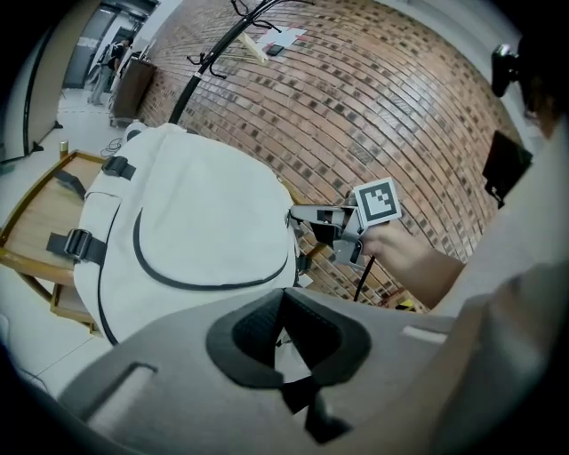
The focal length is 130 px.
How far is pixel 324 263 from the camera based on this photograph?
0.739 metres

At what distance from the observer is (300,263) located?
0.954ft

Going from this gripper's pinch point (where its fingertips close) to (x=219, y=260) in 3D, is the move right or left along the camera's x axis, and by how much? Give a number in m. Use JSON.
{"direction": "left", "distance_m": 0.091}

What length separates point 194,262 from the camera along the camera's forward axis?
0.137m

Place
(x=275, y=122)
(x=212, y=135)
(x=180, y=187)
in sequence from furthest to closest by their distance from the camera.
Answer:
(x=212, y=135) > (x=275, y=122) > (x=180, y=187)

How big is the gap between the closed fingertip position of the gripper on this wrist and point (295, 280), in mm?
173

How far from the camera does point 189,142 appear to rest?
192 millimetres

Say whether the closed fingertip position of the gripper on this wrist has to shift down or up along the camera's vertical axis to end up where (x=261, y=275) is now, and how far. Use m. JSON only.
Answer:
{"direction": "down", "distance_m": 0.024}

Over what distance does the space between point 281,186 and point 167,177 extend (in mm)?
256

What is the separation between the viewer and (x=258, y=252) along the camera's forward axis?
20.7cm

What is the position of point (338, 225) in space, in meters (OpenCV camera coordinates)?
(0.096, 0.000, 0.226)

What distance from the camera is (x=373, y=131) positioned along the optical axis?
1.597 ft

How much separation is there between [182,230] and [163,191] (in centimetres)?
6.2

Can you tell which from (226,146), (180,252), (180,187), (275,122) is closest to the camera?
(180,252)

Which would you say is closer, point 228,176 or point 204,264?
point 204,264

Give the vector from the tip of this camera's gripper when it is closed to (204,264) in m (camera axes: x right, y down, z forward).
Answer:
(-0.103, -0.006, 0.035)

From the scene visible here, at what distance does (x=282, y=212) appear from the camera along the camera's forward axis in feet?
0.957

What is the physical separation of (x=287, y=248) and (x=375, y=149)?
0.635 m

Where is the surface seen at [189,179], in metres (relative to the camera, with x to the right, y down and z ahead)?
(-0.140, -0.068, 0.171)

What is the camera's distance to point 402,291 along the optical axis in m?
0.584

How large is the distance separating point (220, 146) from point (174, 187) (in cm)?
14.3

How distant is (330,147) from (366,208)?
0.536 meters

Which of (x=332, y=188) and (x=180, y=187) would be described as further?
(x=332, y=188)

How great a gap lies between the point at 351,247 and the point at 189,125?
1.337 metres

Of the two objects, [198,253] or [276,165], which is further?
[276,165]

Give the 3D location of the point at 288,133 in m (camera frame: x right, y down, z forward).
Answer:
(0.025, -0.475, 0.616)

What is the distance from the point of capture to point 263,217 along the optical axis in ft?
0.808
